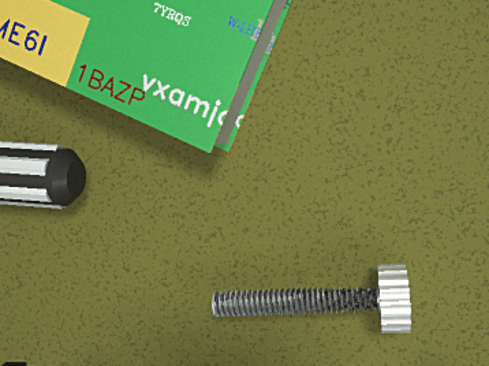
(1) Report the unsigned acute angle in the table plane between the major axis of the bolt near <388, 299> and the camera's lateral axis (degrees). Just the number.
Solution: 5
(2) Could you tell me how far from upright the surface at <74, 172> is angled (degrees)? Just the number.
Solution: 1
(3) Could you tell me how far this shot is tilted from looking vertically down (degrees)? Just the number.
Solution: 13
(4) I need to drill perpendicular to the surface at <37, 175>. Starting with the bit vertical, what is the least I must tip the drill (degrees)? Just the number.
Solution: 8
